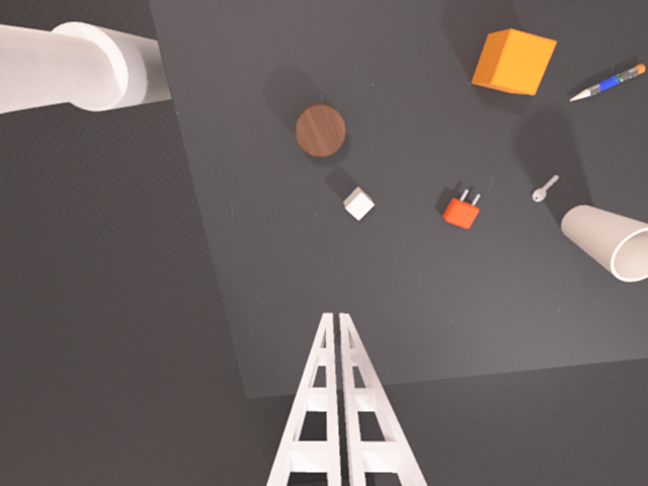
How far is the charger at (461,212) from pixel (318,70)? Round it.
Answer:
About 27 cm, straight-line.
Which is closer to where the photo was taken from, the charger at (461,212) or the cube at (513,62)?
Answer:
The cube, it seems.
From the cylinder at (320,130), how far is the block at (358,203)? Round it.
Answer:
They're about 11 cm apart.
Tell me the distance from the viewpoint to pixel (207,321). Round it.
Answer:
Close to 130 cm.
The key at (542,191) — depth? Round it.
Answer:
That's 51 cm.
Is the gap between the camera and the cylinder at (320,130) smaller than 70 cm?
Answer:
yes
Say the depth of the block at (358,203). Round it.
Answer:
I'd estimate 48 cm.
